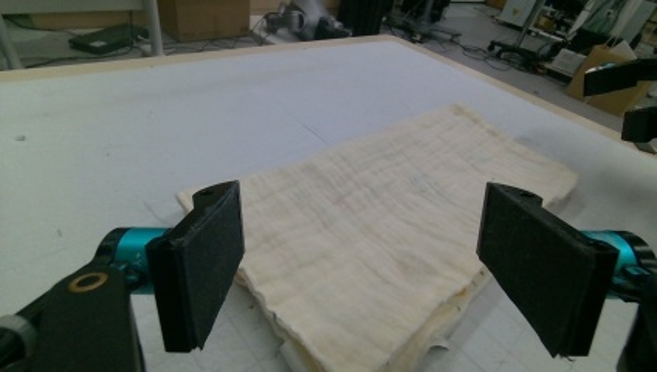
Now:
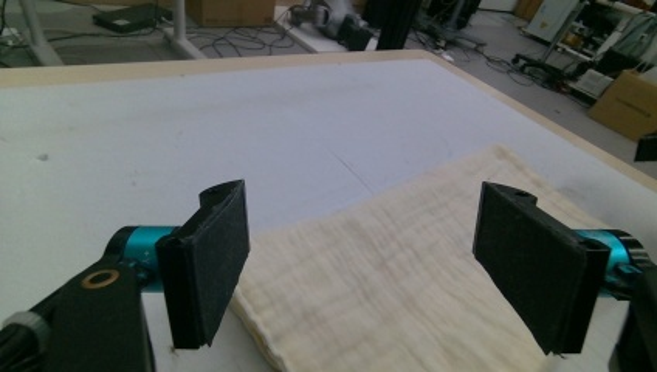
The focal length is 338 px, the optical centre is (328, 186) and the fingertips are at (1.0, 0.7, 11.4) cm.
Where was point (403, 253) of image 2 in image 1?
[360, 190]
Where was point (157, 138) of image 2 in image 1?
[129, 118]
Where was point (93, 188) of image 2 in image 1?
[70, 160]
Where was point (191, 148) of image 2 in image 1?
[162, 124]
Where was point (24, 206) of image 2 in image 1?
[4, 177]
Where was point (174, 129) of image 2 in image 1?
[145, 110]
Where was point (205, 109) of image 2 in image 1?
[174, 93]
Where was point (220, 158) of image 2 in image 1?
[190, 131]
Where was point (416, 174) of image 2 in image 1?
[374, 129]
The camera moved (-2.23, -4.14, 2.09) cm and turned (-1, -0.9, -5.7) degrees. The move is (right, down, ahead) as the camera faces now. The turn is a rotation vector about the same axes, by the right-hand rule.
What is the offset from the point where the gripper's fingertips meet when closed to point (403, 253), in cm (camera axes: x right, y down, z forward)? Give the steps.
In image 1: (360, 190)
Lens distortion: small
Corrected for the turn = (360, 190) rotated by (1, 0.9, 5.7) degrees = (365, 188)
Parallax in y = 188 − 253 = -65 px
Pixels from centre = 188 − 186 = 2 px
Depth = (focal length × move down − pixels from centre × move ahead) ÷ parallax = (338 × (-4.14) − 2 × 2.09) ÷ (-65) = (-1399.32 − 4.18) ÷ (-65) = -1403.5 ÷ (-65) = 21.6 cm
Right of the camera = (x − centre x) × depth ÷ focal length = (403 − 328) × 21.6 ÷ 338 = 4.8 cm
Down from the camera = (y − centre y) × depth ÷ focal length = (253 − 186) × 21.6 ÷ 338 = 4.3 cm
Offset = (right, down, depth) − fingertips = (4.8, 4.3, 21.6) − (1.0, 0.7, 11.4) = (3.8, 3.6, 10.2) cm
Would the fingertips close on that exact spot? no
